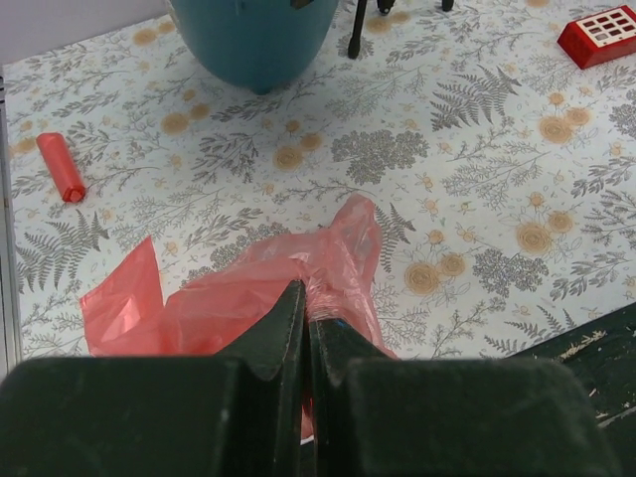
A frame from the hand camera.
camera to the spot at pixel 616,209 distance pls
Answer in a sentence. The spot at pixel 616,209 appears at a camera distance of 18.7 in.
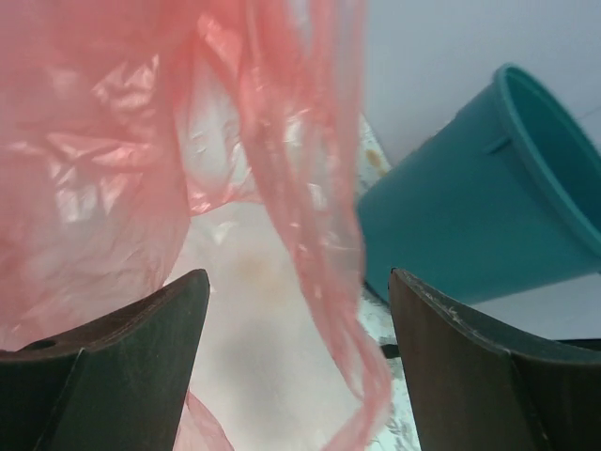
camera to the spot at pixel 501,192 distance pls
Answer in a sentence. The spot at pixel 501,192 appears at a camera distance of 13.0 in.
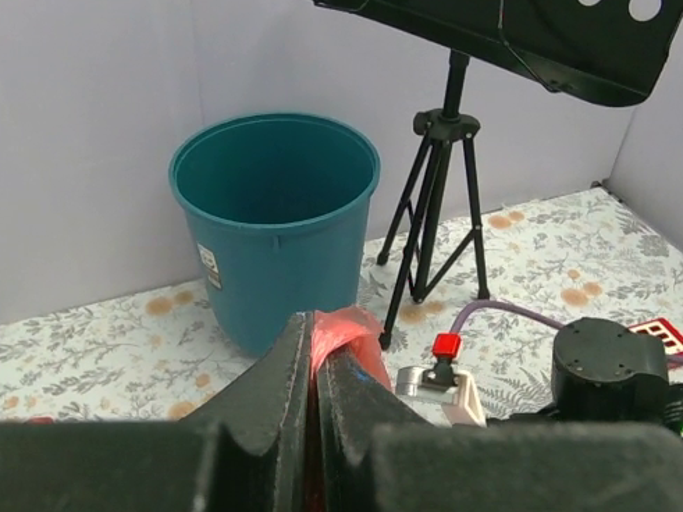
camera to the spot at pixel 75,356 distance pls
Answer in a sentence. The spot at pixel 75,356 appears at a camera distance of 29.8 in.
